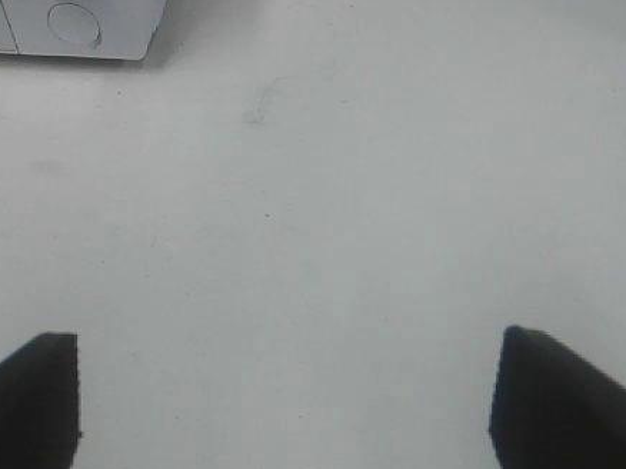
- Give me the range from the camera to point x=197, y=418.
- 36.5 centimetres
- Give me the range from the camera to point x=525, y=413.
- 11.1 centimetres
- Give me the range from the camera to point x=306, y=278.
- 41.8 centimetres
- Give me the range from the camera to point x=578, y=116.
- 51.3 centimetres
- Give me the range from the camera to point x=69, y=313.
- 39.9 centimetres
